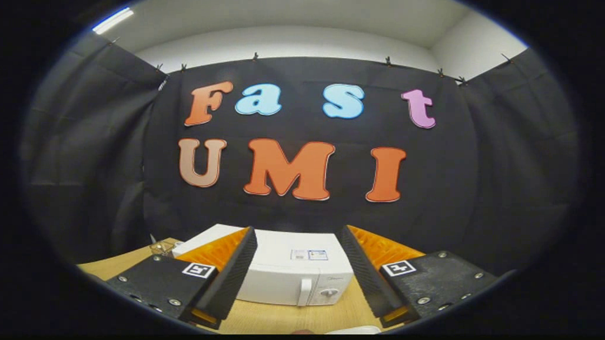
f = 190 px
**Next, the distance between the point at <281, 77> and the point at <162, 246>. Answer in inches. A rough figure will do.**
43 inches

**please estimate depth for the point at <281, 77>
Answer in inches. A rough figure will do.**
34 inches

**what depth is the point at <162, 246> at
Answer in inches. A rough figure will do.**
23 inches

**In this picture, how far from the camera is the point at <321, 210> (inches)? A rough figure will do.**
32 inches

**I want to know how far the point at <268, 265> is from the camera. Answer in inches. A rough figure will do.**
15 inches

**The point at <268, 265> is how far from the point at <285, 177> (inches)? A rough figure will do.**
19 inches

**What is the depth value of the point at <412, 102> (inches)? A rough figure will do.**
32 inches

